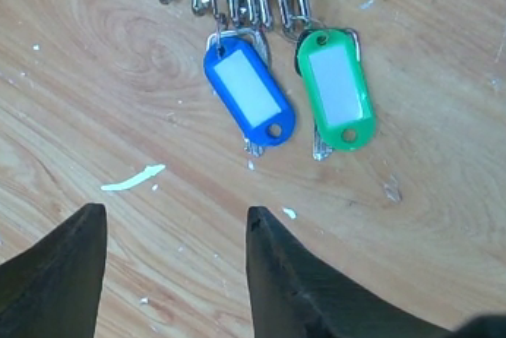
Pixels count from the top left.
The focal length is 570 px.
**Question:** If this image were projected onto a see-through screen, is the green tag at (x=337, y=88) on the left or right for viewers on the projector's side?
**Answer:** Right

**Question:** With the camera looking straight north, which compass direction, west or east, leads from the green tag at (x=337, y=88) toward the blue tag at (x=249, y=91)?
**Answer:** West

